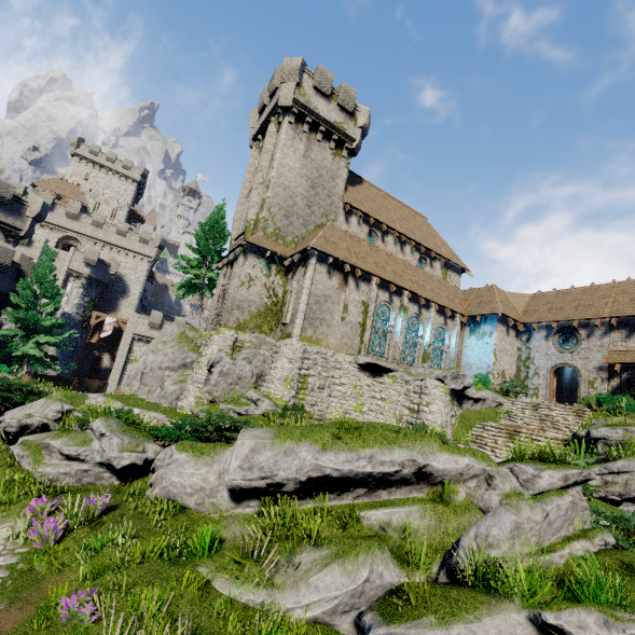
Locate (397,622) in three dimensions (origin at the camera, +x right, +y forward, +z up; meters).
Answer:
(1.28, 5.46, -4.88)

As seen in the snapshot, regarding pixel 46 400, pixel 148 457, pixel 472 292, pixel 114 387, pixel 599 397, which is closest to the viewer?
pixel 148 457

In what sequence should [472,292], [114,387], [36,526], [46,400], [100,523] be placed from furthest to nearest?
[114,387] > [472,292] > [46,400] > [100,523] > [36,526]

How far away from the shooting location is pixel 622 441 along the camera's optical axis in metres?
14.1

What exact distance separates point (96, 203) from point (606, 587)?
73152mm

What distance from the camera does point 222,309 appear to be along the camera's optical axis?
23511 mm

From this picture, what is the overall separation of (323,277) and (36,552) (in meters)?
17.3

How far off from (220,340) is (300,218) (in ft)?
34.4

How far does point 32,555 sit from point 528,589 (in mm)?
9580

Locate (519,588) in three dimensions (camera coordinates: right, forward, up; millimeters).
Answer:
(2978, 4989, -3990)

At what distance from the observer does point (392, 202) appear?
109 ft

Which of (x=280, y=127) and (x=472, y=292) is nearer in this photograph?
(x=280, y=127)

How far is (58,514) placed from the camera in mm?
8780

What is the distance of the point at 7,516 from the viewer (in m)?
8.60

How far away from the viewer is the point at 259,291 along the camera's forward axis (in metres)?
22.6

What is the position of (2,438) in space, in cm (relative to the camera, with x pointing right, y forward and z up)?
(-1077, 1205, -413)

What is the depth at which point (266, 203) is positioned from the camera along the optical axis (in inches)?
924

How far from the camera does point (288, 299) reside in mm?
22139

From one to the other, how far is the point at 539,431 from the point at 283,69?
28.6 metres

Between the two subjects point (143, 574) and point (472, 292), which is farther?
point (472, 292)

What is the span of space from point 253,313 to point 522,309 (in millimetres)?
21646

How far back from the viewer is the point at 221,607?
20.5ft

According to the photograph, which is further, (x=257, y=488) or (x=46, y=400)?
(x=46, y=400)
